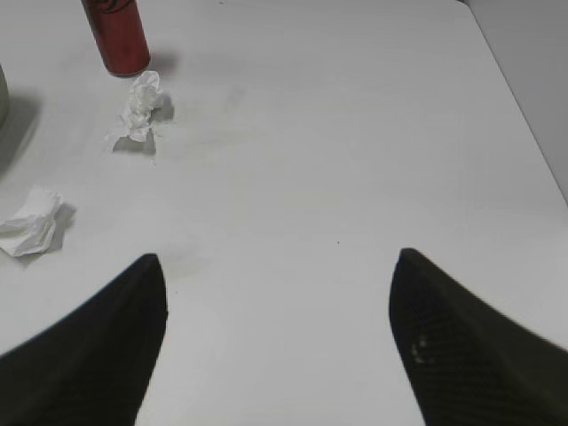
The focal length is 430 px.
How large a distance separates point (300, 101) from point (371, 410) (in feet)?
1.107

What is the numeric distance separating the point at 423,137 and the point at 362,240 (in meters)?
0.157

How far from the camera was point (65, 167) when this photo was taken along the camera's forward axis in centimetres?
45.0

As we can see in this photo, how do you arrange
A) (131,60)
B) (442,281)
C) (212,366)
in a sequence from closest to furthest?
1. (442,281)
2. (212,366)
3. (131,60)

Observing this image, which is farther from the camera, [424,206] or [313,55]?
[313,55]

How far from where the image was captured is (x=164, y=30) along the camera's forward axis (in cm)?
60.2

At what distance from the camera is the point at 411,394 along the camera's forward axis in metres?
0.321

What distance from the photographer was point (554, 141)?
0.454 metres

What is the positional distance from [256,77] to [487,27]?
327 millimetres

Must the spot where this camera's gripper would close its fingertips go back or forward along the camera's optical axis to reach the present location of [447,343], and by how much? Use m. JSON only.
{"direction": "back", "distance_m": 0.032}

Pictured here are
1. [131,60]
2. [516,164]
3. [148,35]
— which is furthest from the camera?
[148,35]

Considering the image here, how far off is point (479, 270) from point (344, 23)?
397 mm

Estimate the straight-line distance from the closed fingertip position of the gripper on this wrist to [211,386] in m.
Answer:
0.238

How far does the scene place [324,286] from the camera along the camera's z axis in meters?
0.372

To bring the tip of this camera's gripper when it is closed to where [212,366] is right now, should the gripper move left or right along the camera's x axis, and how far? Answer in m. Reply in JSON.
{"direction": "left", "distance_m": 0.054}

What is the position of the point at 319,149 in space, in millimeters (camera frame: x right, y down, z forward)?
(36, -51, 469)

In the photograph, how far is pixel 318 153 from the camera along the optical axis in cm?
46.7

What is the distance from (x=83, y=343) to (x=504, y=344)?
0.073 m

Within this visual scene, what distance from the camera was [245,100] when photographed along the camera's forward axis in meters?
0.517

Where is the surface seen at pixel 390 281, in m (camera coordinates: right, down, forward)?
(0.090, 0.073, 0.376)

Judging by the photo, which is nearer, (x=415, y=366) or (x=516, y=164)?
(x=415, y=366)

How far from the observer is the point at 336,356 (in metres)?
0.337

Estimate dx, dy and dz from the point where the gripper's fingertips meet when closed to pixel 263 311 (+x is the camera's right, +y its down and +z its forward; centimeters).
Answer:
(-1.8, 6.9, 23.7)

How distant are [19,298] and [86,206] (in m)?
0.098

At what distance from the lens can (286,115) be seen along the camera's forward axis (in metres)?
0.502

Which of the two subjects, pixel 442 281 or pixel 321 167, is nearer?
pixel 442 281

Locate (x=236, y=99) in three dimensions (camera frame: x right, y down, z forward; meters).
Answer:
(-0.059, -0.115, 0.516)
